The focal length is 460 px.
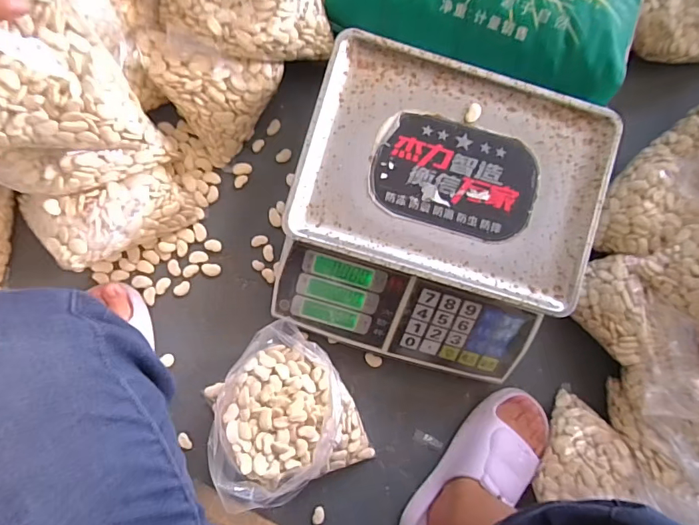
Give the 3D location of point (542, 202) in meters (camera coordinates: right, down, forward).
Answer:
(0.219, -0.068, 0.515)

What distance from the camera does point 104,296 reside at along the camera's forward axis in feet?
1.839

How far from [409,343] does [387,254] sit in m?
0.141

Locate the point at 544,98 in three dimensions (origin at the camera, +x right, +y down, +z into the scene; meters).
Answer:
(0.219, -0.183, 0.511)

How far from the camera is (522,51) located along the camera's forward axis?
52.8 cm

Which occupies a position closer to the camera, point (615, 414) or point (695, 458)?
point (695, 458)

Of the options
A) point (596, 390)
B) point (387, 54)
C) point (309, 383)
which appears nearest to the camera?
point (387, 54)

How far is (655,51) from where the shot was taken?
2.001 feet

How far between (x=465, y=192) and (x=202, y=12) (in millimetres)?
356

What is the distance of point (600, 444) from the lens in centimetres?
56.3

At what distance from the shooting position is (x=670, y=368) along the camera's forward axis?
54.2 cm

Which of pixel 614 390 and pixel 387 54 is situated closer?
pixel 387 54

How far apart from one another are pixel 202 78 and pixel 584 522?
0.542 m

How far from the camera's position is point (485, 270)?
50.7 cm

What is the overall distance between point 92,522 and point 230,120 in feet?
1.465

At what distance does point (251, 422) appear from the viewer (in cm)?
53.7

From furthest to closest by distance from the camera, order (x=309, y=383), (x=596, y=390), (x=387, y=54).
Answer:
(x=596, y=390), (x=309, y=383), (x=387, y=54)

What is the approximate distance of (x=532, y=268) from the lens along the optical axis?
511mm

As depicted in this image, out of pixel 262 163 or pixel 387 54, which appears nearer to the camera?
pixel 387 54

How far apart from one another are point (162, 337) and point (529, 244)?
1.527 feet

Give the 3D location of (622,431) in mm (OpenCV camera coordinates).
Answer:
(345, 213, 576)

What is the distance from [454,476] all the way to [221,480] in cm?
28.1

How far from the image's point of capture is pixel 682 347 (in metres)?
0.537
